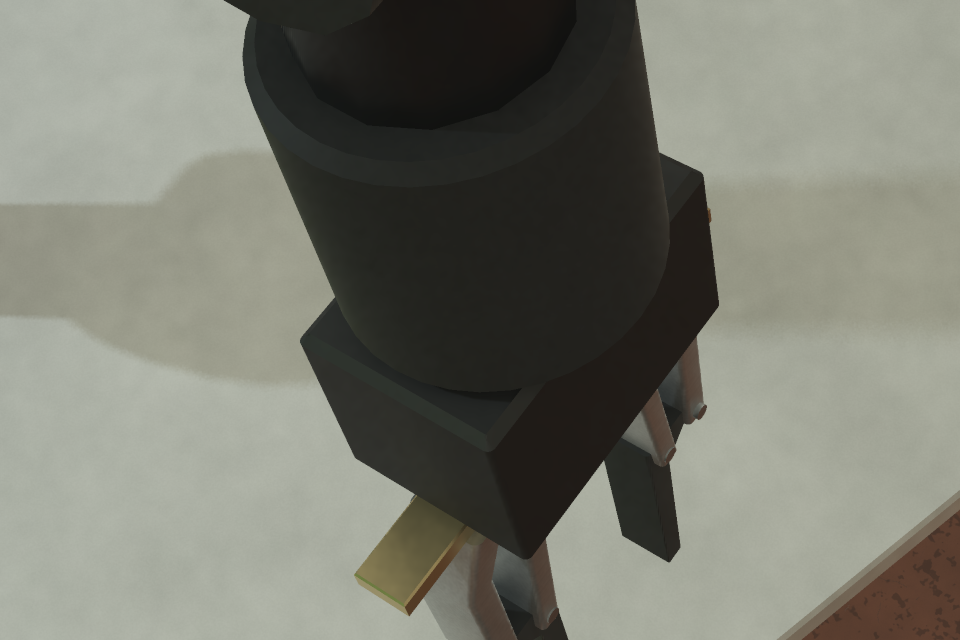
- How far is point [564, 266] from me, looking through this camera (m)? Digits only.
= 0.347
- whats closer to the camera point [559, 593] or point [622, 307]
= point [622, 307]
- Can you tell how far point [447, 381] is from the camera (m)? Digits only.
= 0.375
